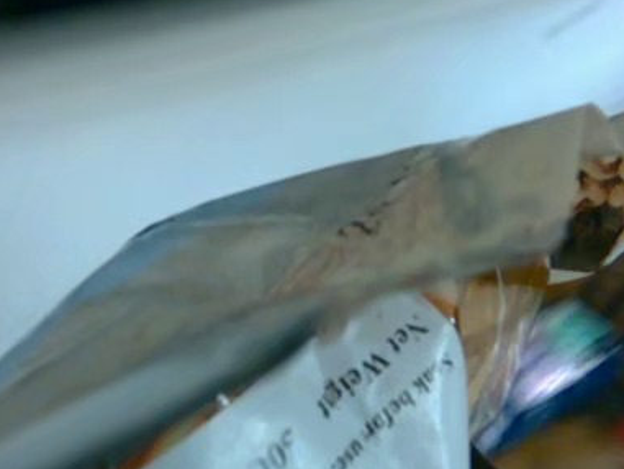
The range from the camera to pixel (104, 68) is 37.7 cm.
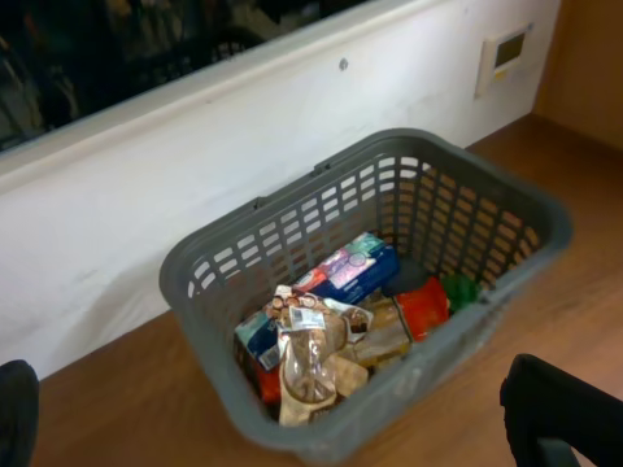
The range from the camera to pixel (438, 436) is 60.0 cm.
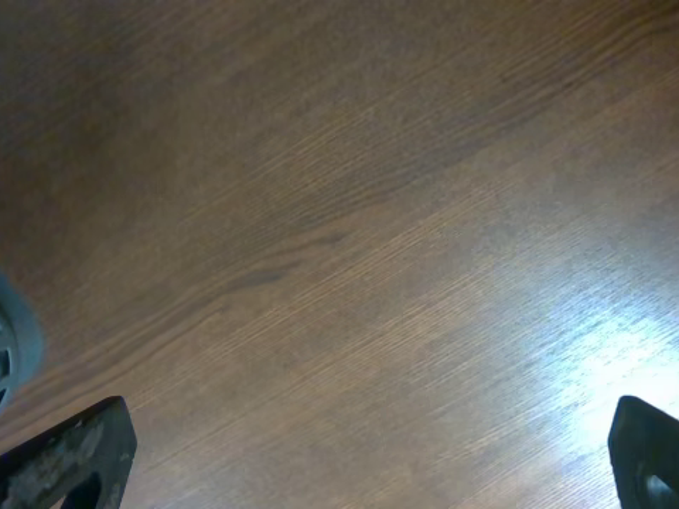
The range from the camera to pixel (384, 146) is 31.9 cm.
